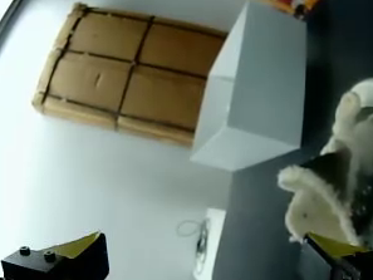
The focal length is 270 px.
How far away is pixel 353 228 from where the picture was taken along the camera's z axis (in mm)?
144

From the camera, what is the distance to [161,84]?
1556 millimetres

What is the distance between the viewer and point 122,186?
1.534 meters

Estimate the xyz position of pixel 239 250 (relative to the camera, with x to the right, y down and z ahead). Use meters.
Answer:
(0.122, 0.261, 0.583)

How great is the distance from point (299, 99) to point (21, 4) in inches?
88.52

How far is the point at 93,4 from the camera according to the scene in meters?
1.736

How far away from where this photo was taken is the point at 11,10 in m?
1.589

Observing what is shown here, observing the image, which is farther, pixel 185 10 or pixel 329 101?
pixel 185 10

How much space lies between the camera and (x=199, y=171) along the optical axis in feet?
5.247

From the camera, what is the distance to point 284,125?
0.438m

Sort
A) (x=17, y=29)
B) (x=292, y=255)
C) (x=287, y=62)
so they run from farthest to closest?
(x=17, y=29), (x=287, y=62), (x=292, y=255)

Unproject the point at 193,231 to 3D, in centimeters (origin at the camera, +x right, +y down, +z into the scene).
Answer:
(3.2, 54.9, 153.4)

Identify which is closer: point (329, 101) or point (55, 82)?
point (329, 101)

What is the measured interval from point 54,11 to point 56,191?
1324 mm

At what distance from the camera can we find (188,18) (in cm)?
177.4

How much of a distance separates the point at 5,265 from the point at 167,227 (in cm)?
153.5

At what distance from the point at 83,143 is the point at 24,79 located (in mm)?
662

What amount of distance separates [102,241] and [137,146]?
1505 mm

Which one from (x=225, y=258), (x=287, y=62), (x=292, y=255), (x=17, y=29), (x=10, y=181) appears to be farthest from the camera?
(x=17, y=29)

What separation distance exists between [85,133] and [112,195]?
1.353 ft

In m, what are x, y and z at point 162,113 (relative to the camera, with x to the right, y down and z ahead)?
(-0.138, -0.151, 1.522)

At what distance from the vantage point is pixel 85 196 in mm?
1490

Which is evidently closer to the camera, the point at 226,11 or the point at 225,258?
the point at 225,258
